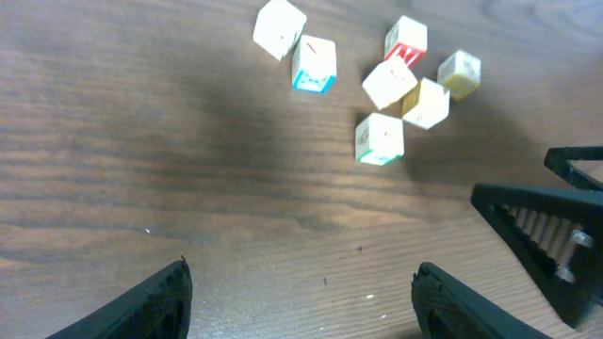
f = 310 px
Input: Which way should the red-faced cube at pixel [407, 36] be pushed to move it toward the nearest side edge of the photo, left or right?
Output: Right.
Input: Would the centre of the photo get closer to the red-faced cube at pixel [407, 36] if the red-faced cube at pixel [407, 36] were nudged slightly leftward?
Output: Yes.
